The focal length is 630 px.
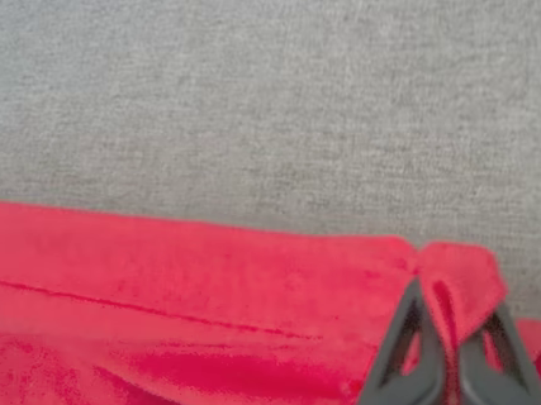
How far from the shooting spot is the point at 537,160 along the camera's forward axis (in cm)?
15.2

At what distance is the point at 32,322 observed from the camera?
0.208 metres

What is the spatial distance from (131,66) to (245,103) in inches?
2.22

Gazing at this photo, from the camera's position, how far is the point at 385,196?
0.172 meters

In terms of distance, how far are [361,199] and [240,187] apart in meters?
0.042

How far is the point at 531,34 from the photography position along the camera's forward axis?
0.165m

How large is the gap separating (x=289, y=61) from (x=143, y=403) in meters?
0.114

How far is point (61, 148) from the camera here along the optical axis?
0.828 feet

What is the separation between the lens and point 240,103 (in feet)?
0.699

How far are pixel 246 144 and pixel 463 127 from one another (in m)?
0.071

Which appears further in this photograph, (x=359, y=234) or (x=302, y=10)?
(x=302, y=10)

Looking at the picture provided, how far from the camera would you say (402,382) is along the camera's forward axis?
0.079m

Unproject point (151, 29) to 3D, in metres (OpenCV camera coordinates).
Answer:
(-0.041, -0.062, 0.250)

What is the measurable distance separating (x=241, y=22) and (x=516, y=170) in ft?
0.376

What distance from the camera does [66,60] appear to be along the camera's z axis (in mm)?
269

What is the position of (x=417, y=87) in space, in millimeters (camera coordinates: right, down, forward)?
(42, -34, 179)

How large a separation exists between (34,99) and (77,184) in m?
0.050

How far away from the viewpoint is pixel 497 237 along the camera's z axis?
15.1 cm

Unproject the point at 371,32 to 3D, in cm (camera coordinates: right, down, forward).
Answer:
(3.1, -5.3, 19.5)
